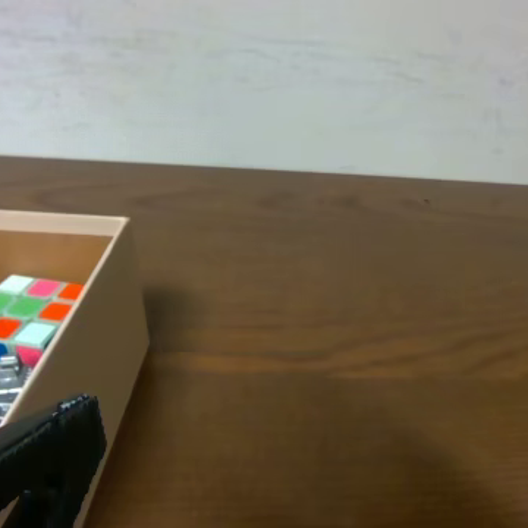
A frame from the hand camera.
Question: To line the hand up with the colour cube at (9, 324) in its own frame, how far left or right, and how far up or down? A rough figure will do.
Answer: Move 0.16 meters to the left and 0.06 meters down.

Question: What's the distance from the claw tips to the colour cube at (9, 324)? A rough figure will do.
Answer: Close to 0.22 meters.

